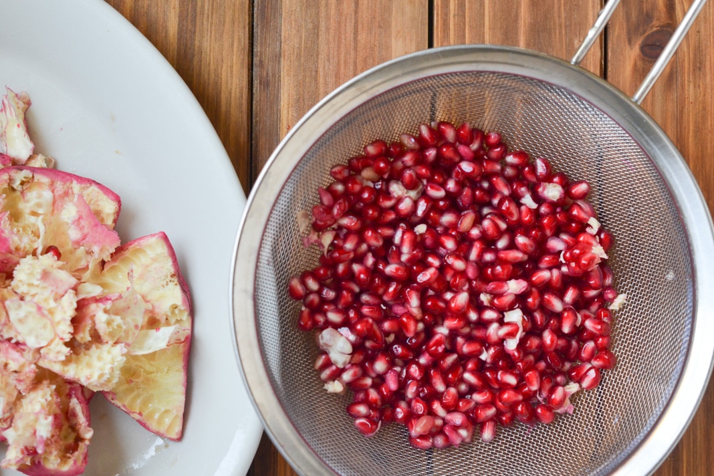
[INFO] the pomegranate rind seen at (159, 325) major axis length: 3.1 inches
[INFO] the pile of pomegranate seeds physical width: 5.2 inches
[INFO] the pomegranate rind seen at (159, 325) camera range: 13.0 inches
